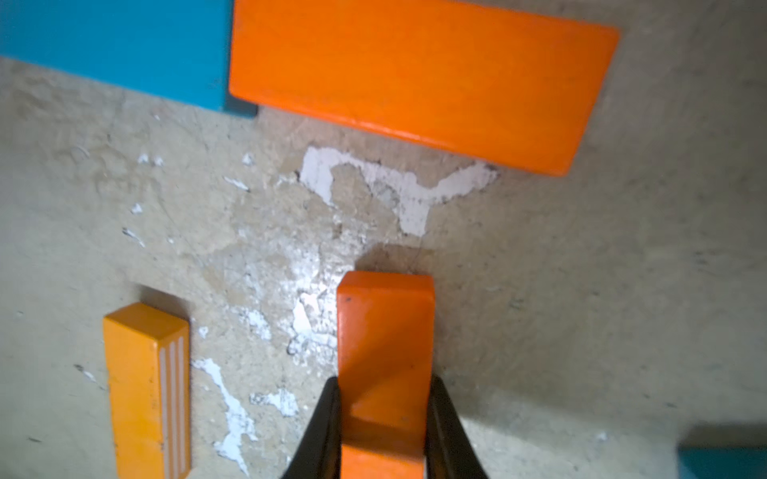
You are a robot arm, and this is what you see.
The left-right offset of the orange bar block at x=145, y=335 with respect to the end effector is 9 centimetres to the left.
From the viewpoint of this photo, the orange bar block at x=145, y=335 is 10 centimetres away.
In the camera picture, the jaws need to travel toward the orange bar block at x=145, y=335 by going up.
